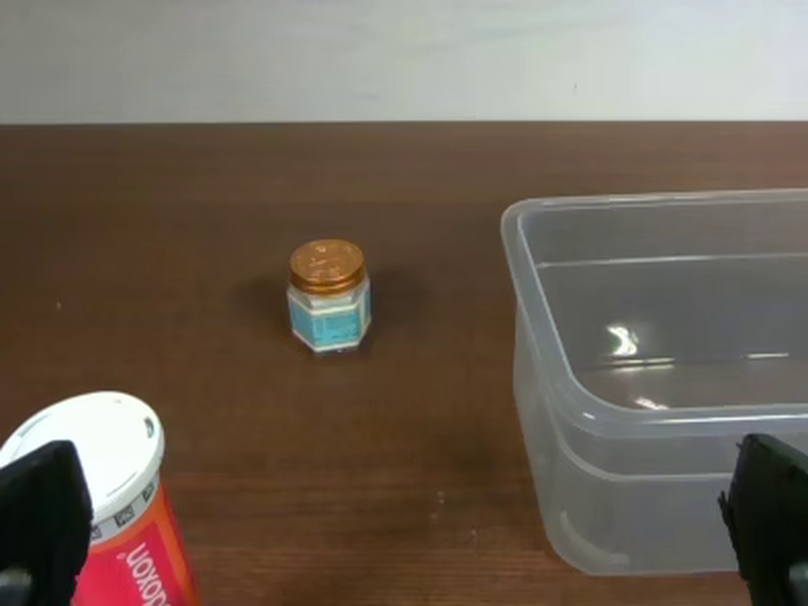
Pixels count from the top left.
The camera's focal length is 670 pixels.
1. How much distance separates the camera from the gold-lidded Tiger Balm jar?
about 34.0 centimetres
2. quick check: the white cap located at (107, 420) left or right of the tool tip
left
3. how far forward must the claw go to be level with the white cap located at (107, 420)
about 5.5 centimetres
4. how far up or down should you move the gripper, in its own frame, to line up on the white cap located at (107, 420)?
down: 3.9 centimetres
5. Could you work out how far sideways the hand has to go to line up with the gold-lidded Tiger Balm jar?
left: 4.4 centimetres
